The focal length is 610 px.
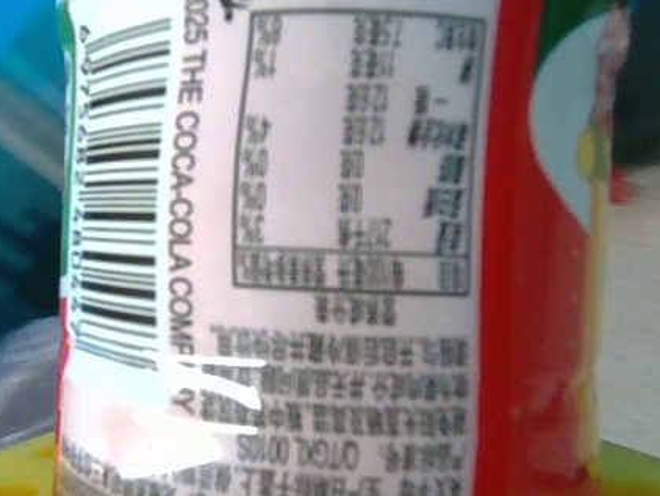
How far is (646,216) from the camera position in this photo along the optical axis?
49.1 centimetres

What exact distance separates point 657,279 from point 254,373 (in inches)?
18.62

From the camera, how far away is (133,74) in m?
0.054

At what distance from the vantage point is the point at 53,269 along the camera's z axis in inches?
31.04

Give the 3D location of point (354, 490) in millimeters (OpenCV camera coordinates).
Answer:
(2, 19, 49)

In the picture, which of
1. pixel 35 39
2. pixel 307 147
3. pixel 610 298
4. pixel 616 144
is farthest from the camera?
pixel 35 39

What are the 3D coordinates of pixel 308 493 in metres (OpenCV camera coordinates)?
(-0.002, 0.019, 0.049)

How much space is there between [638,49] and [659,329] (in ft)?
0.644

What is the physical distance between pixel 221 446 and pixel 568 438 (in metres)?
0.031

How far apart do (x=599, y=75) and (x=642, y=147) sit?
50.8 cm

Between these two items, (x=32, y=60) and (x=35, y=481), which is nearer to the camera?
(x=35, y=481)

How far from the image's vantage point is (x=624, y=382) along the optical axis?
428 millimetres

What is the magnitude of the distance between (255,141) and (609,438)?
429 millimetres

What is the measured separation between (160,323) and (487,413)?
0.093 ft

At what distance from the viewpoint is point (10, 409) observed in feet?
1.160

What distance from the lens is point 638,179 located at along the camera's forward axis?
0.518 meters

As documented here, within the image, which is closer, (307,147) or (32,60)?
(307,147)

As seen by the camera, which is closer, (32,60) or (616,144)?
(616,144)

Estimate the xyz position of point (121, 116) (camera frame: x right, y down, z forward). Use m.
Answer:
(-0.019, -0.012, 0.055)

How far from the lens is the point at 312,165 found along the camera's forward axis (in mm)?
50

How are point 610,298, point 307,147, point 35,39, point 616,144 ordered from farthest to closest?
point 35,39
point 616,144
point 610,298
point 307,147

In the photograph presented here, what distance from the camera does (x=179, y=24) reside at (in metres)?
0.052

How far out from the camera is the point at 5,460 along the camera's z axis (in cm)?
7.3
